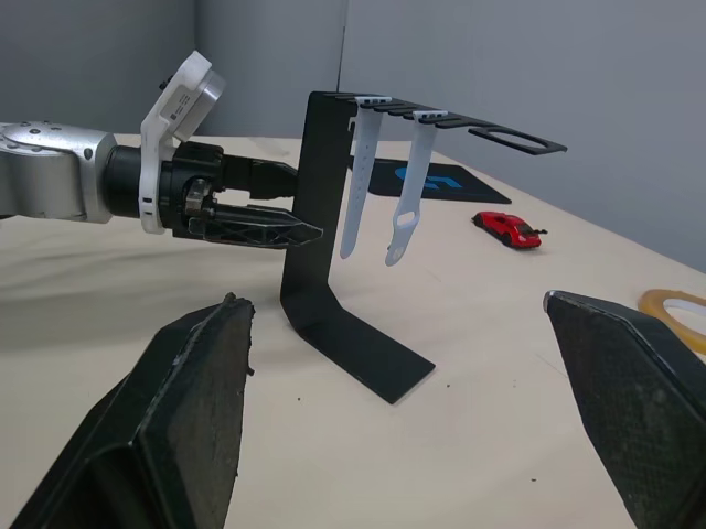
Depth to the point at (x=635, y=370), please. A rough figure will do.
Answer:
The point at (x=635, y=370) appears at a camera distance of 0.07 m.
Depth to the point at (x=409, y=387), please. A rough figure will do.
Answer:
The point at (x=409, y=387) appears at a camera distance of 0.30 m.
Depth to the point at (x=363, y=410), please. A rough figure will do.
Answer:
The point at (x=363, y=410) appears at a camera distance of 0.27 m.
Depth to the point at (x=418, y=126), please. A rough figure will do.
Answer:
The point at (x=418, y=126) appears at a camera distance of 0.23 m.
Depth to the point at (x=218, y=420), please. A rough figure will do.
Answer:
The point at (x=218, y=420) appears at a camera distance of 0.07 m.
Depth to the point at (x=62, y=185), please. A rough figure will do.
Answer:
The point at (x=62, y=185) appears at a camera distance of 0.27 m.
